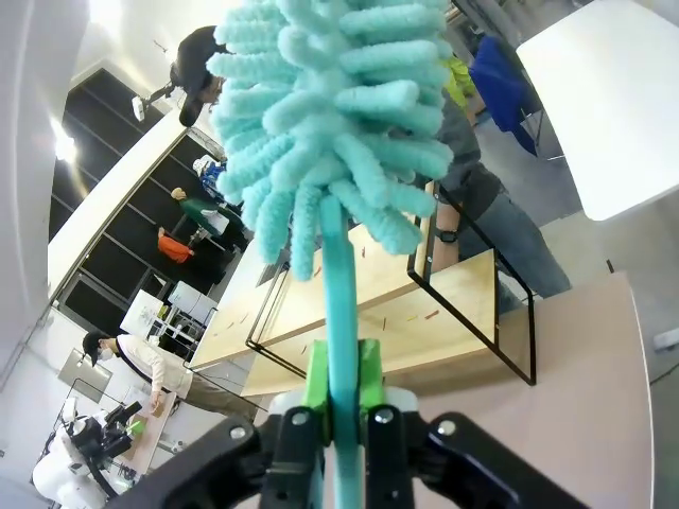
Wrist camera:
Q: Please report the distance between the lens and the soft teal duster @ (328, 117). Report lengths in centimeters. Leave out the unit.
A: 9.8
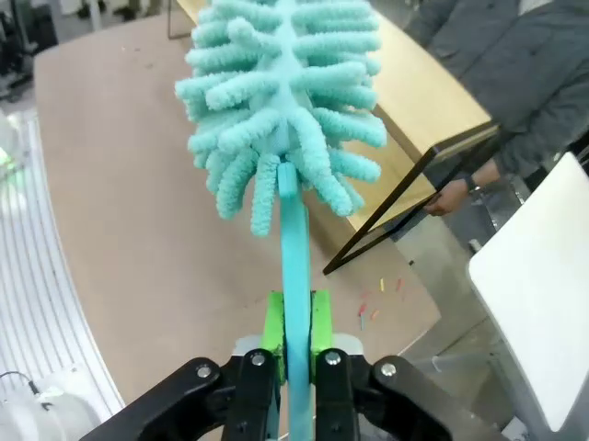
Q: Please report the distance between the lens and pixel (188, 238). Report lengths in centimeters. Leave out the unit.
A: 58.6
